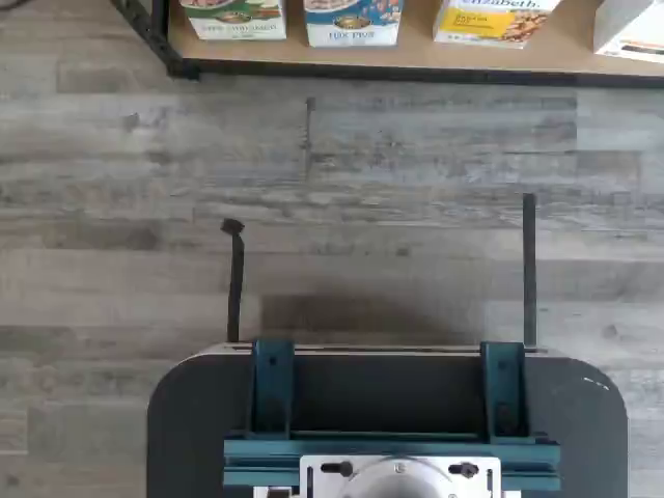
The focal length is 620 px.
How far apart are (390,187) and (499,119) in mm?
202

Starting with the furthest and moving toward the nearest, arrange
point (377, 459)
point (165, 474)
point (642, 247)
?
point (642, 247)
point (165, 474)
point (377, 459)

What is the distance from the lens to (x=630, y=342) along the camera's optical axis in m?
0.990

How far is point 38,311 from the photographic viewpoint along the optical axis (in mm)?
1003

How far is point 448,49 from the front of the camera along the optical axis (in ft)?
3.022

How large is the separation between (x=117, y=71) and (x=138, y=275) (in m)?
0.328

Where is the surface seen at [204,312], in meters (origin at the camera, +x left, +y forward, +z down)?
(0.217, 0.998, 0.084)

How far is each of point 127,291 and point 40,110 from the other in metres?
0.320

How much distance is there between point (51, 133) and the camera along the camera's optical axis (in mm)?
1007

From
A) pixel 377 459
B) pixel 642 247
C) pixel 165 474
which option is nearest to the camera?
pixel 377 459

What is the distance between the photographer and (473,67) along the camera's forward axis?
92.1 cm

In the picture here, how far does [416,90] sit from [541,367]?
20.23 inches

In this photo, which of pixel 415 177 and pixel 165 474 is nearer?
pixel 165 474

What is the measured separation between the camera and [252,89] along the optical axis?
3.287 ft

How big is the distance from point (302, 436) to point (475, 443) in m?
0.170

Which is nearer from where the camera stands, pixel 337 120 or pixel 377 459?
pixel 377 459

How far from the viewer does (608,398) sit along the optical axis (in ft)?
2.190

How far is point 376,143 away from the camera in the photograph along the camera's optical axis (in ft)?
3.263

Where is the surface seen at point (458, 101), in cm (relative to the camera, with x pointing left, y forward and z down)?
(-18.6, 99.6, -25.3)

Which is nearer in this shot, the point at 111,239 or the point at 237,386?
the point at 237,386

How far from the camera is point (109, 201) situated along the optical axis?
1.003m

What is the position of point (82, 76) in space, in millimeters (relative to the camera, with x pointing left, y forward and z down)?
(413, 1007, -294)

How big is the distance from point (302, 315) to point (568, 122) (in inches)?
20.45
